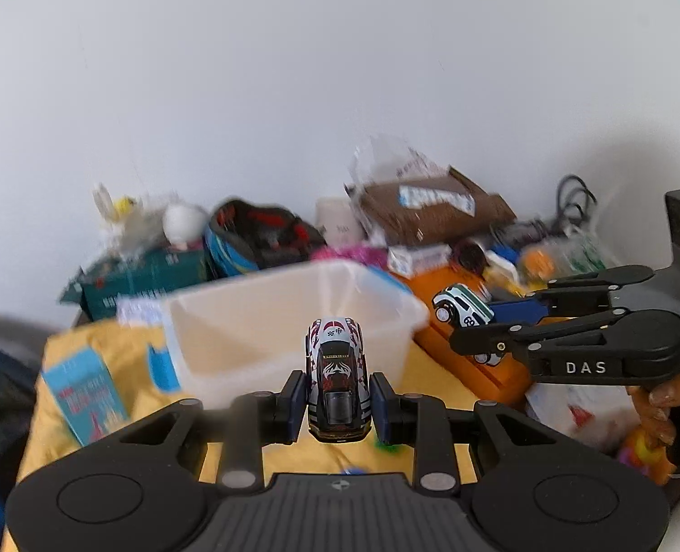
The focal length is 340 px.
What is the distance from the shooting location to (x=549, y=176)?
2.094 ft

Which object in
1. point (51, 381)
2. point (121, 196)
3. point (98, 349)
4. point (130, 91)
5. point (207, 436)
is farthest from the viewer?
point (121, 196)

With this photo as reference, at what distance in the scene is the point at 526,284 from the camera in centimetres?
46.7

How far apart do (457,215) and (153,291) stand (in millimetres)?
569

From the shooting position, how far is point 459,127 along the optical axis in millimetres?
737

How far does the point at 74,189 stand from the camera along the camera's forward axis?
56.3cm

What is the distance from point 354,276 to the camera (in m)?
0.455

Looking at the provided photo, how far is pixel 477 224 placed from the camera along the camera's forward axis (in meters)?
0.586

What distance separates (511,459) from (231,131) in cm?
72.9

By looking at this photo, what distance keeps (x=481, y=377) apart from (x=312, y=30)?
735 mm

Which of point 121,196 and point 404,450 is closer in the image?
point 404,450

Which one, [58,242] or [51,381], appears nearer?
[51,381]

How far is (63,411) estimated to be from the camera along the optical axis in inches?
9.91

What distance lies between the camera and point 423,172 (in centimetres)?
74.6

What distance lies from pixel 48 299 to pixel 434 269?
921 mm

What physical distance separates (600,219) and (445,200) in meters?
0.283

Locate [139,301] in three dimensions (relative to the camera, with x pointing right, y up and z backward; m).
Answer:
(-0.360, -0.040, -0.527)

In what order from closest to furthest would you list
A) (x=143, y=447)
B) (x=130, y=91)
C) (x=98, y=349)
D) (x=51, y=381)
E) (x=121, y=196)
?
(x=143, y=447) → (x=51, y=381) → (x=98, y=349) → (x=130, y=91) → (x=121, y=196)

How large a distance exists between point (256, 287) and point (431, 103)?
625mm

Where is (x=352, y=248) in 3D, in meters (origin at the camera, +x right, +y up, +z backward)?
(0.023, 0.051, -0.620)

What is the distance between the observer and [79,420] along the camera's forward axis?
0.885 feet

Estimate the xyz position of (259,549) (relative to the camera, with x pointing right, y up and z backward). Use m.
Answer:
(-0.013, -0.043, -0.039)
